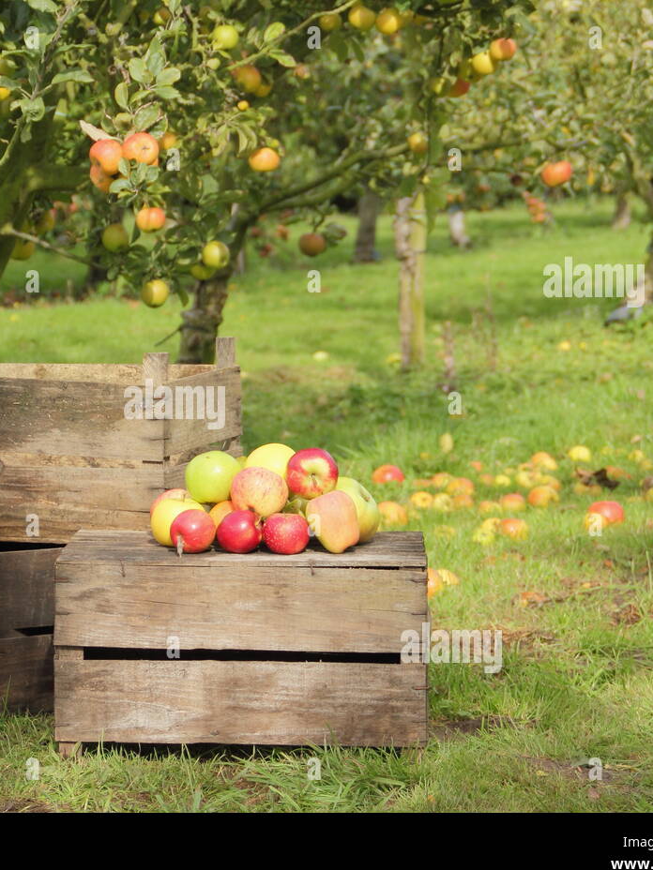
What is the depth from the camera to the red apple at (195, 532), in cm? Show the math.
Opposite edges: (193, 509), (193, 553)
Actual size across the line of sight ≈ 13.1 cm
Apparent size = 553 - 509 = 44 px
Focal length ≈ 1260 px
Distance from the camera = focal length · actual size / apparent size = 1260 · 13.1 / 44 = 375.1 cm
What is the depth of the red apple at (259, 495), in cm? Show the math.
Opposite edges: (229, 492), (288, 492)
Actual size across the line of sight ≈ 17.8 cm
Apparent size = 288 - 229 = 59 px
Distance from the camera = focal length · actual size / apparent size = 1260 · 17.8 / 59 = 380.1 cm
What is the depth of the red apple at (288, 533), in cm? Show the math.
Opposite edges: (261, 533), (310, 533)
Actual size across the line of sight ≈ 14.3 cm
Apparent size = 310 - 261 = 49 px
Distance from the camera = focal length · actual size / apparent size = 1260 · 14.3 / 49 = 367.7 cm
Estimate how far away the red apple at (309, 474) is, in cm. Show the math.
Opposite edges: (285, 474), (339, 474)
Actual size across the line of sight ≈ 16.5 cm
Apparent size = 339 - 285 = 54 px
Distance from the camera = focal length · actual size / apparent size = 1260 · 16.5 / 54 = 385.0 cm
